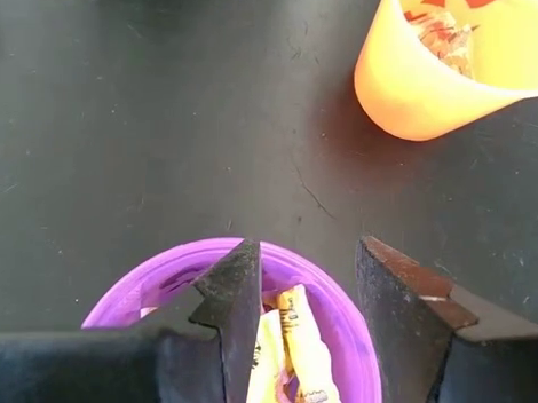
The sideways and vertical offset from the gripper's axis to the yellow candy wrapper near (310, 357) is 0.9 centimetres to the right and 9.4 centimetres down.
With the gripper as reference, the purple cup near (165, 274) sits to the left.
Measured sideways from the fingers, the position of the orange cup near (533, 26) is 19.3 centimetres to the right.
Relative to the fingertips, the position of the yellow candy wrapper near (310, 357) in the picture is lower.
